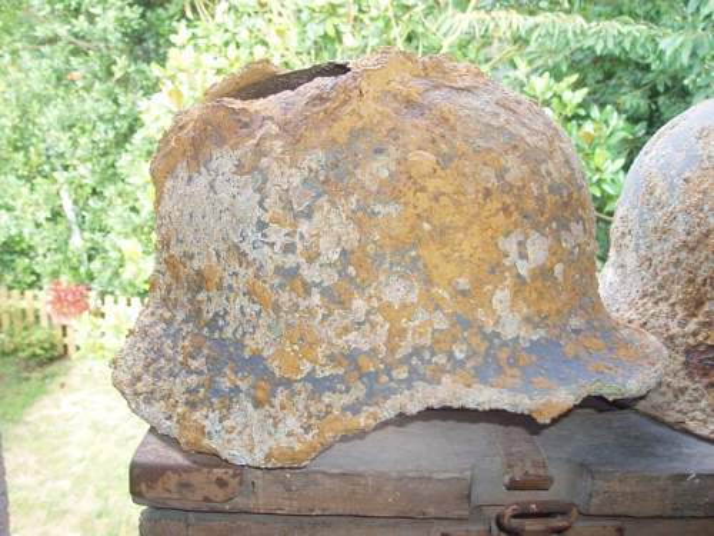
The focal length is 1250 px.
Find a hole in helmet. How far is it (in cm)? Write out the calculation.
Position in the image: (289, 80)
Edge pixels: (227, 96), (347, 66)
Span in the image = √((347 - 227)² + (96 - 66)²) = 124 px
Actual span ≈ 7.1 cm
Distance from the camera = focal length × actual span / span in the image = 1250 × 7.1 / 124 = 71.6 cm
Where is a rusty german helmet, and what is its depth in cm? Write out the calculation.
Position in the image: (367, 260)
Edge pixels: (153, 286), (590, 243)
Span in the image = √((590 - 153)² + (286 - 243)²) = 439 px
Actual span ≈ 22.7 cm
Distance from the camera = focal length × actual span / span in the image = 1250 × 22.7 / 439 = 64.6 cm
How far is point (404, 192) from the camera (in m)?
0.634
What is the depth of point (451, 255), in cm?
63.7
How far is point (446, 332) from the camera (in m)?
0.637
